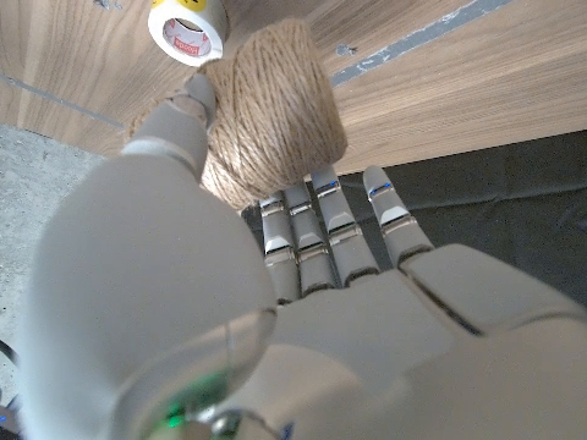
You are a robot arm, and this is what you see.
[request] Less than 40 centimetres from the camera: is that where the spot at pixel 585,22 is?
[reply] Yes.
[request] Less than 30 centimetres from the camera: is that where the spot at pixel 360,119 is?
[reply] No.
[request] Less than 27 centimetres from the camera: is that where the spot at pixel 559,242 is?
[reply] No.
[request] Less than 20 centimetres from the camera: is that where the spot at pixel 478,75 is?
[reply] No.
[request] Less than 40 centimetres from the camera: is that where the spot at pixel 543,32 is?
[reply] Yes.
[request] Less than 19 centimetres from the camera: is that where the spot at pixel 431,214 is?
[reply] No.
